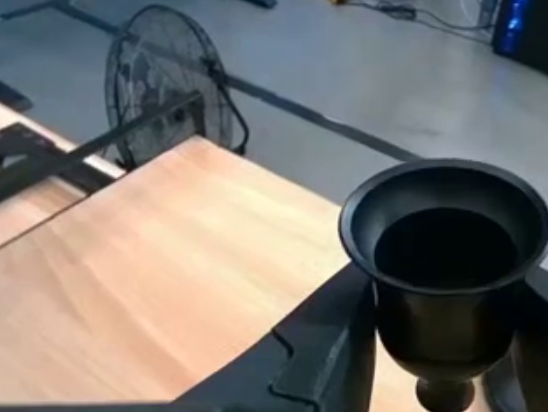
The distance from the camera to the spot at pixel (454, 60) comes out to 8.8 feet.
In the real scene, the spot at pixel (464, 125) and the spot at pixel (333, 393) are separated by 7.6 feet, point to point.
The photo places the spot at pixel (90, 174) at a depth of 2.0 feet.
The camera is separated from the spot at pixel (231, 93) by 8.1 feet.
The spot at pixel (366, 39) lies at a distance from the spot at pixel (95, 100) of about 4.3 feet.
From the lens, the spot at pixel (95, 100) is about 7.9 feet away.
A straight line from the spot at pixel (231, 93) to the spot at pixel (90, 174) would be 6.2 feet long.
